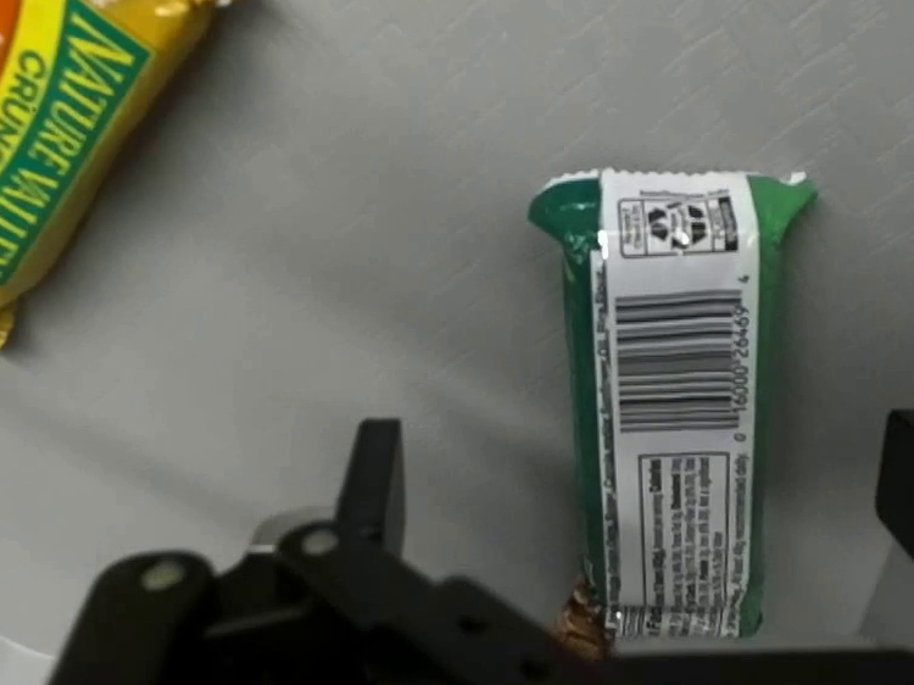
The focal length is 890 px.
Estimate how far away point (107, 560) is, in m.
0.259
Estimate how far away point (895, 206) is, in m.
0.185
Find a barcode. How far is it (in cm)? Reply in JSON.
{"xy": [680, 330], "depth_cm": 18.0}
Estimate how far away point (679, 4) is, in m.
0.172
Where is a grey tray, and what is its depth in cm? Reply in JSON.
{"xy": [301, 288], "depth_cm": 21.0}
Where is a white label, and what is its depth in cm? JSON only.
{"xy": [675, 257], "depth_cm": 17.4}
